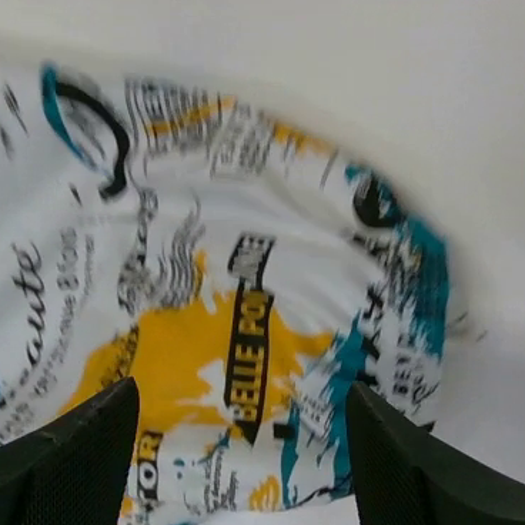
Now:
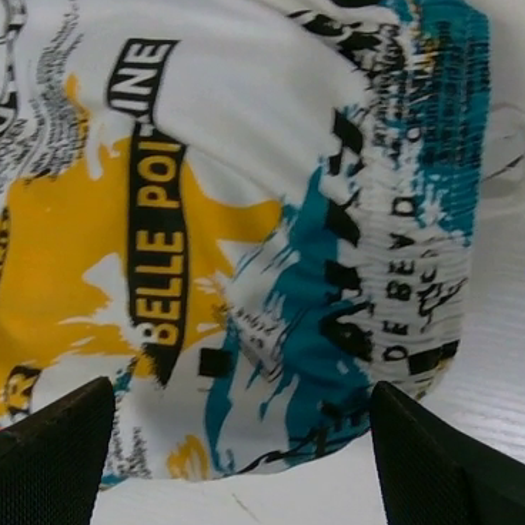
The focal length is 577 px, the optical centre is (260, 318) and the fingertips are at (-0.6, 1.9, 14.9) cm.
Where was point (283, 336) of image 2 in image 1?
[331, 413]
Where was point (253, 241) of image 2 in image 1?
[314, 356]
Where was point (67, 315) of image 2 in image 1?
[181, 398]
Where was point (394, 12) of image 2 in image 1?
[397, 234]
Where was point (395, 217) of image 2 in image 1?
[399, 346]
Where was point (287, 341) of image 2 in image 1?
[334, 417]
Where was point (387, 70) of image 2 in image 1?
[394, 265]
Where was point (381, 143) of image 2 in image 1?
[392, 305]
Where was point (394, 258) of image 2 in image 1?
[398, 369]
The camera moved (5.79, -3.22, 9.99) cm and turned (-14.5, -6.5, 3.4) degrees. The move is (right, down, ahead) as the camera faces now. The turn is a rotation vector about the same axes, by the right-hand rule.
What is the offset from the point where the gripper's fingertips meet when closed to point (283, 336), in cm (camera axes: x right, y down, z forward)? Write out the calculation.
Match in image 1: (331, 413)
Lens distortion: small
With the camera's turn undone = (331, 413) rotated by (14.5, 6.5, -3.4) degrees = (399, 260)
Parallax in x = 399 - 283 = 116 px
Pixels from centre = 399 - 260 = 139 px
Depth = (focal length × move right - pixels from centre × move ahead) / parallax = (577 × 5.79 - 139 × 9.99) / 116 = (3340.83 - 1388.61) / 116 = 1952.22 / 116 = 16.8 cm
Right of the camera = (x - centre x) × depth / focal length = (283 - 260) × 16.8 / 577 = 0.7 cm
Down from the camera = (y - centre y) × depth / focal length = (336 - 318) × 16.8 / 577 = 0.5 cm
From the fingertips = (right, down, depth) - fingertips = (0.7, 0.5, 16.8) - (-0.6, 1.9, 14.9) = (1.3, -1.4, 1.9) cm
Would the fingertips close on that exact spot? no
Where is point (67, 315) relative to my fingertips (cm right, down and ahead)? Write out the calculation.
Match in image 1: (181, 398)
Lens distortion: small
With the camera's turn undone = (181, 398) rotated by (14.5, 6.5, -3.4) degrees = (248, 254)
Parallax in x = 248 - 67 = 181 px
Pixels from centre = 248 - 260 = -12 px
Depth = (focal length × move right - pixels from centre × move ahead) / parallax = (577 × 5.79 - (-12) × 9.99) / 181 = (3340.83 - (-119.88)) / 181 = 3460.71 / 181 = 19.1 cm
Right of the camera = (x - centre x) × depth / focal length = (67 - 260) × 19.1 / 577 = -6.4 cm
Down from the camera = (y - centre y) × depth / focal length = (315 - 318) × 19.1 / 577 = -0.1 cm
From the fingertips = (right, down, depth) - fingertips = (-6.4, -0.1, 19.1) - (-0.6, 1.9, 14.9) = (-5.8, -2.0, 4.2) cm
Would the fingertips close on that exact spot? no
